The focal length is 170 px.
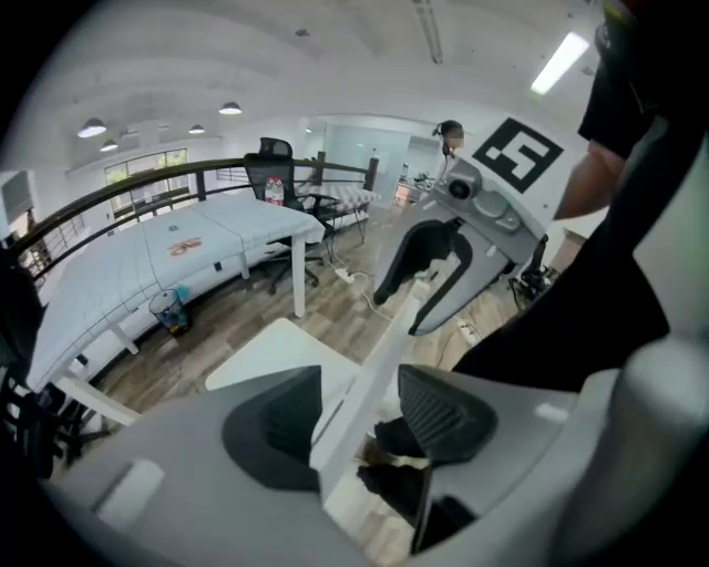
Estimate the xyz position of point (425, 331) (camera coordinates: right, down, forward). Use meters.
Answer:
(0.052, 0.037, 0.119)

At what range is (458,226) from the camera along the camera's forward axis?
127mm

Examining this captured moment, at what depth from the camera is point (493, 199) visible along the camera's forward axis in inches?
3.82

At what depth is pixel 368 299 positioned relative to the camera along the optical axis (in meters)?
1.469

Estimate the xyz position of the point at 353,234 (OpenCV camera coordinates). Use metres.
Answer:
(-0.063, -0.778, 2.587)

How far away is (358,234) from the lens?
2620 mm

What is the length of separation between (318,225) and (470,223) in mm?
797

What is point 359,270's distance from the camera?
1.805 meters

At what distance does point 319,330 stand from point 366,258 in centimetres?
116.8

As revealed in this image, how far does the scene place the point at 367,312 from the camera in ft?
4.413

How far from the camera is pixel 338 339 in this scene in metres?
1.101

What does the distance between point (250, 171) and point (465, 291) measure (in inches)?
56.51

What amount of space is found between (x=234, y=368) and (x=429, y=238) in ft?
2.150

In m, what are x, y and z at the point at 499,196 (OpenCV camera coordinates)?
(0.106, -0.065, 0.095)

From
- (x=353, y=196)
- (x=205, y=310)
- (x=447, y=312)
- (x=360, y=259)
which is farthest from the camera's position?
(x=360, y=259)

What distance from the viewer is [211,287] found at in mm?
1115

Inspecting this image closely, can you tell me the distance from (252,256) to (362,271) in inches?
44.01

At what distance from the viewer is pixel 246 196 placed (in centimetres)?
93.7

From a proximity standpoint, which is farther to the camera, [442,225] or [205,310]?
[205,310]

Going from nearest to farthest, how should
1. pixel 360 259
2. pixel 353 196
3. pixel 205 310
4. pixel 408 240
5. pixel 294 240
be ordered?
pixel 408 240, pixel 294 240, pixel 205 310, pixel 353 196, pixel 360 259

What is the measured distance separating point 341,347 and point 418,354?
1.838ft

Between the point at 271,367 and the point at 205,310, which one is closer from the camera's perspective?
the point at 271,367

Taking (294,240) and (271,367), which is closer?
(271,367)
